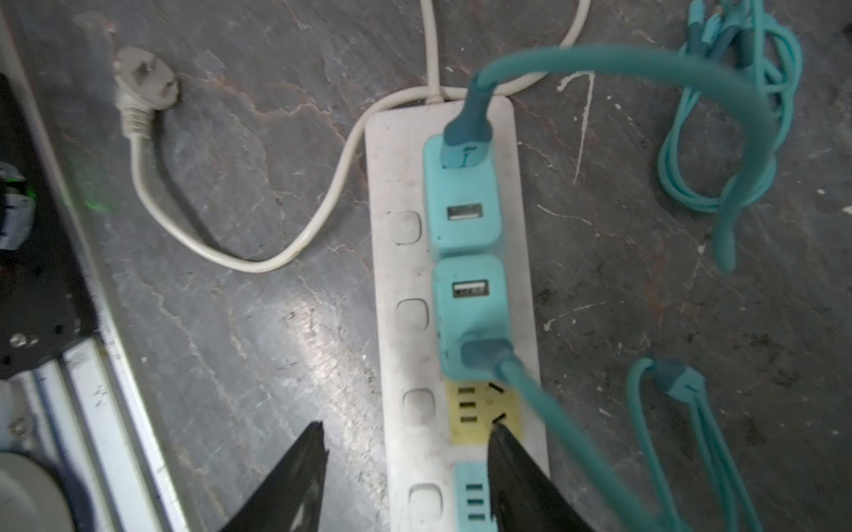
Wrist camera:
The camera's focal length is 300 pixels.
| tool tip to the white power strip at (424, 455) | 6.1 centimetres |
